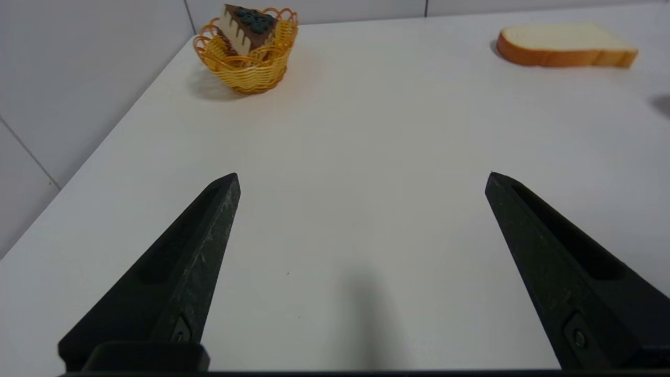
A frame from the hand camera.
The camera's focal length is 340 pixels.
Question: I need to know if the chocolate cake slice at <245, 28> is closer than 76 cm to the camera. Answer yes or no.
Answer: Yes

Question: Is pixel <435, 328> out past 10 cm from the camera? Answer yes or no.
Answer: Yes

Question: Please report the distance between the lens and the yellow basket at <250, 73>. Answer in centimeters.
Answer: 36.4 cm from the camera.

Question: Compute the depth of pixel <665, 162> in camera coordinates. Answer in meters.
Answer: About 0.272 m from the camera.

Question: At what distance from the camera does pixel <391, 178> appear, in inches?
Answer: 10.9 in or so.

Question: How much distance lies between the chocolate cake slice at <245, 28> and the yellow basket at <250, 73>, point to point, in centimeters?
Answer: Around 6.0 cm.

